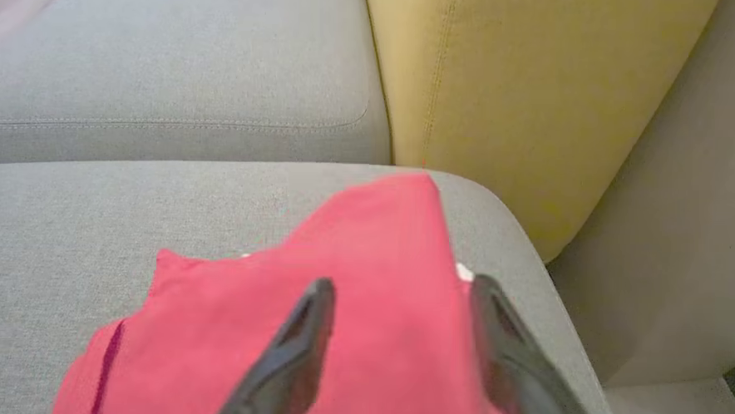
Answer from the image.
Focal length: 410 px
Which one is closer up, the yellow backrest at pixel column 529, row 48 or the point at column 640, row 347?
yellow backrest at pixel column 529, row 48
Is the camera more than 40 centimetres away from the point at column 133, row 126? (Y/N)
Y
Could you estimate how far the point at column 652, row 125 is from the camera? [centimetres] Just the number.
51
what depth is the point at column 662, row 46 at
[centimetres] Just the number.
41
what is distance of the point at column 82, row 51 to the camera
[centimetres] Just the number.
61
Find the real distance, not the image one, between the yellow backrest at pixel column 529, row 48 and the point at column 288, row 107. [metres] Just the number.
0.30
